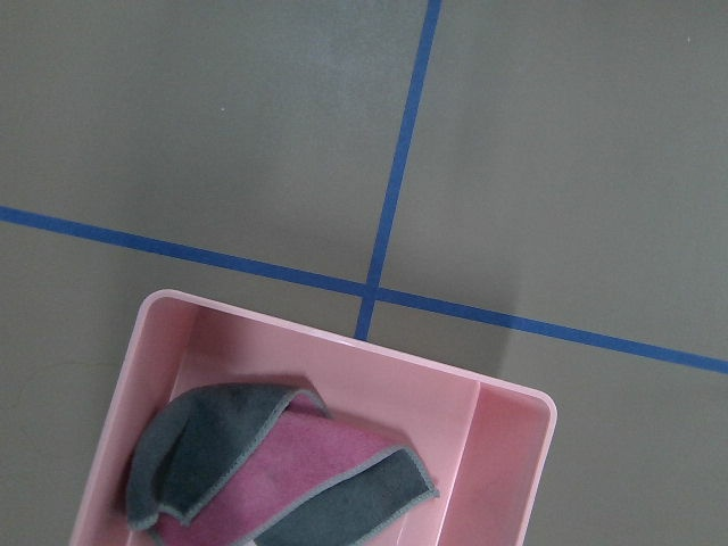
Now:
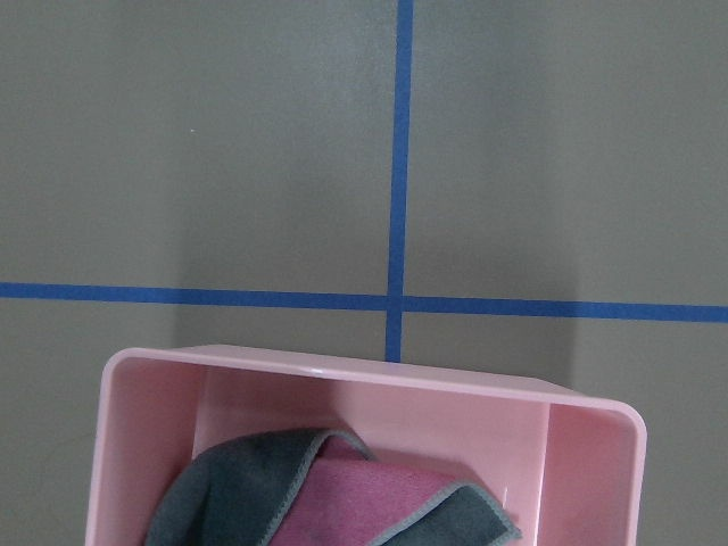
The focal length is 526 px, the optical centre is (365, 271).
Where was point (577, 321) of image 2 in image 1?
[511, 332]
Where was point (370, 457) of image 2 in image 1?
[328, 416]
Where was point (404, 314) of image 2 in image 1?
[376, 302]
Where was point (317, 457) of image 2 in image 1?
[286, 410]
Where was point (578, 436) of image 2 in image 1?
[500, 419]
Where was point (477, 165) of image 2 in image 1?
[457, 191]
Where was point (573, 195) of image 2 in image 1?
[527, 230]
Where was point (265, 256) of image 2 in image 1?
[268, 232]
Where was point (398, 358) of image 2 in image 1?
[365, 338]
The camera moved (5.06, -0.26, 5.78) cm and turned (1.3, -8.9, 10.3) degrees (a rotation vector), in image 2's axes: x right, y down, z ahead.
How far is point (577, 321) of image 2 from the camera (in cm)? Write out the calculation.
In image 1: (511, 332)
Lens distortion: small
Without the rotation = (511, 332) rotated by (-1.3, 8.9, -10.3) degrees = (614, 312)
Disparity in x = 614 - 577 = 37 px
Pixels from centre = 614 - 365 = 249 px
Depth = (focal length * move right - pixels from centre * move ahead) / disparity = (526 * 5.06 - 249 * 5.78) / 37 = (2661.56 - 1439.22) / 37 = 1222.34 / 37 = 33.0 cm
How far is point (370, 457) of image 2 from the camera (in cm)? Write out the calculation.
In image 1: (328, 416)
Lens distortion: small
Without the rotation = (328, 416) rotated by (-1.3, 8.9, -10.3) degrees = (437, 427)
Disparity in x = 437 - 370 = 67 px
Pixels from centre = 437 - 365 = 72 px
Depth = (focal length * move right - pixels from centre * move ahead) / disparity = (526 * 5.06 - 72 * 5.78) / 67 = (2661.56 - 416.16) / 67 = 2245.4 / 67 = 33.5 cm
